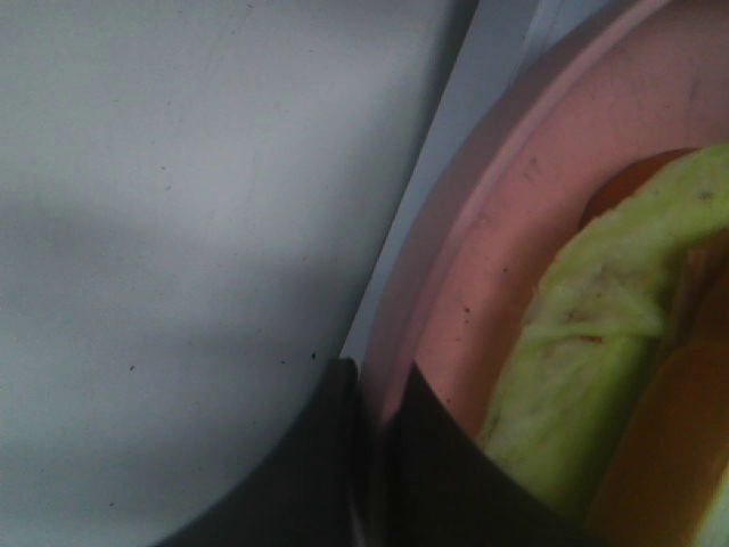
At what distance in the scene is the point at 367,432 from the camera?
3.90 inches

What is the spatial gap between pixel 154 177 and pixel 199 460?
0.331ft

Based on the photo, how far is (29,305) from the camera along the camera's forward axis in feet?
0.527

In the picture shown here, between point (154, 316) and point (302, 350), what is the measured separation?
0.056 meters

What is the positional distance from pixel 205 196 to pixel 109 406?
0.237 ft

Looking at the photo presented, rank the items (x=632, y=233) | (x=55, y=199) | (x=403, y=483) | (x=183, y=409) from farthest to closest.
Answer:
(x=183, y=409) > (x=55, y=199) > (x=632, y=233) > (x=403, y=483)

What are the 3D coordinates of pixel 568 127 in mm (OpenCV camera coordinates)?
(45, -27, 125)

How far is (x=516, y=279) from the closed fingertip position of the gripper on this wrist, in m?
0.043

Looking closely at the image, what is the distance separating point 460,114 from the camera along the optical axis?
0.182 meters

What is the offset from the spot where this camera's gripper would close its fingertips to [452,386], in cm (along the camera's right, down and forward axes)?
(2.0, -0.1, 0.9)

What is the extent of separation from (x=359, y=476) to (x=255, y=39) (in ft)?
0.434

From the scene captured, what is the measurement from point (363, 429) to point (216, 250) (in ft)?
0.334

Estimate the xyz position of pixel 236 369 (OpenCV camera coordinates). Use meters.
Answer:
(-0.045, 0.041, 0.199)

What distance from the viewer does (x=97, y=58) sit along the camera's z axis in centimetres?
15.4

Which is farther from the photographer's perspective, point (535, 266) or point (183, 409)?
point (183, 409)

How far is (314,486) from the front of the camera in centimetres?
7.2

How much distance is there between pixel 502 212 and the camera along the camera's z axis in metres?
0.126

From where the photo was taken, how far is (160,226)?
0.173 meters

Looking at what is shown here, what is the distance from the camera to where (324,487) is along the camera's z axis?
0.071 meters

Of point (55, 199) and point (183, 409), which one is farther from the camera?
point (183, 409)

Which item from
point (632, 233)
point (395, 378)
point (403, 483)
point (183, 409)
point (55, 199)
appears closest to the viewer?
point (403, 483)

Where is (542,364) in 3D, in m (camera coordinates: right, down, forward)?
(0.039, 0.024, 0.124)

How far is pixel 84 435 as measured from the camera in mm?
178

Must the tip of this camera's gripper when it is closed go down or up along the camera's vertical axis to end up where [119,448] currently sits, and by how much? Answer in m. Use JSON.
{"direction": "down", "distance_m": 0.032}

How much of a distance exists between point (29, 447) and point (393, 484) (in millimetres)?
135

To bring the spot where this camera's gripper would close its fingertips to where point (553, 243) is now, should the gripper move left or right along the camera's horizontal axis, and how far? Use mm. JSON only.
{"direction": "right", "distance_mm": 43}
